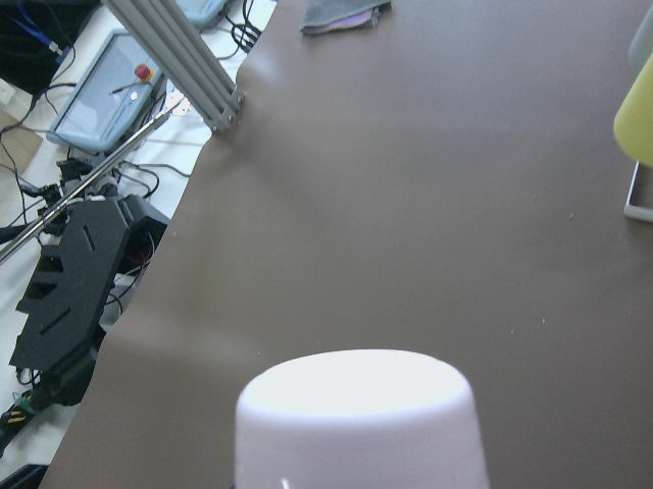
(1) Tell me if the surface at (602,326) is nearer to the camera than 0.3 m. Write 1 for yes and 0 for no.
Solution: 0
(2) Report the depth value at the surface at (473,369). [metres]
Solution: 0.428
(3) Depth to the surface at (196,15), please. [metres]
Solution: 0.972
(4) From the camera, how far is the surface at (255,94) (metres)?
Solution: 0.697
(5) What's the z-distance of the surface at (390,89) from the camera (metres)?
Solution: 0.609
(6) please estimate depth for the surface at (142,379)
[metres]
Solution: 0.551
